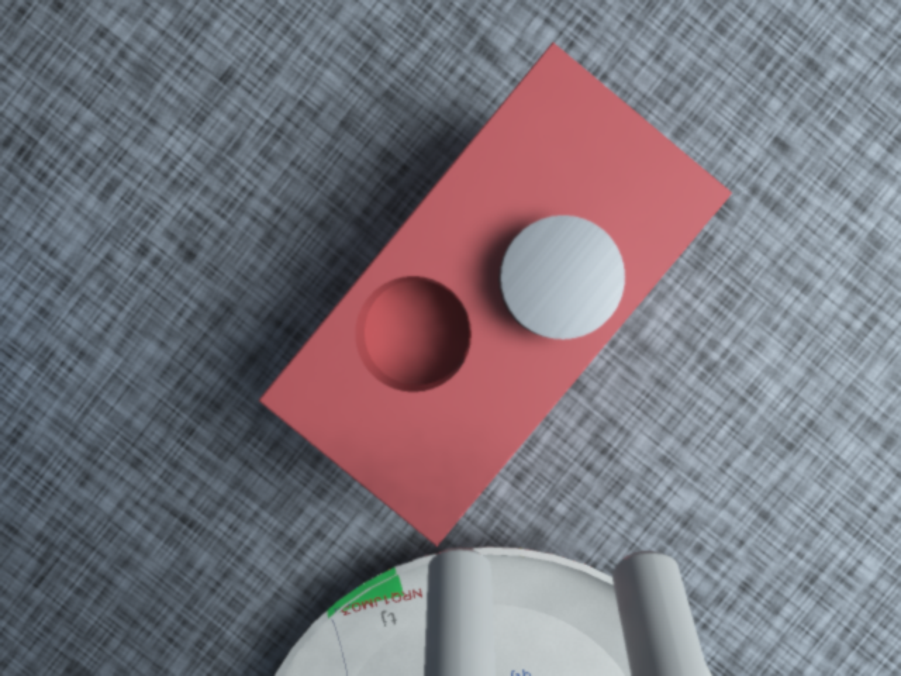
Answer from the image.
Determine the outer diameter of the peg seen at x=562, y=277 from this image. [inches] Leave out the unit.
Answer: 1.2
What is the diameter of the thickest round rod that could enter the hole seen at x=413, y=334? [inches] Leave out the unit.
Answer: 1.2
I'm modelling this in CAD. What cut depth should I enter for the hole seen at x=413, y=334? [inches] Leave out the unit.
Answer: 0.7
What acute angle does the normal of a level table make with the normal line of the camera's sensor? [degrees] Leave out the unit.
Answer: 2
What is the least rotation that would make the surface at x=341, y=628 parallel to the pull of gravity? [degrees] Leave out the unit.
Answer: 61
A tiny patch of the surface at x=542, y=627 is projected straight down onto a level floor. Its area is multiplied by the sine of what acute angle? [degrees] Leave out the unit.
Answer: 90
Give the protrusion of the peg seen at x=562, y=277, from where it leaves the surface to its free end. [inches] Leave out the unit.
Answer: 0.3
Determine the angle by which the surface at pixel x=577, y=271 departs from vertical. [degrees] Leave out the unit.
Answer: 90
